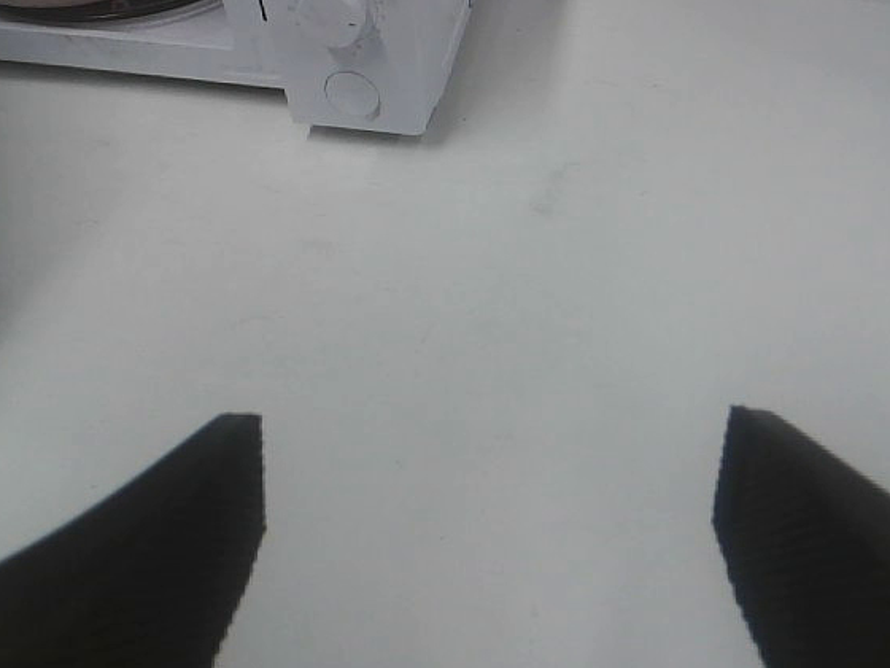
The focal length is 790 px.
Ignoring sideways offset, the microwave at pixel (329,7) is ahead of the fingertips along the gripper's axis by 372 mm.
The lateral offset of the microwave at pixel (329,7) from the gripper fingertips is 83 mm left.
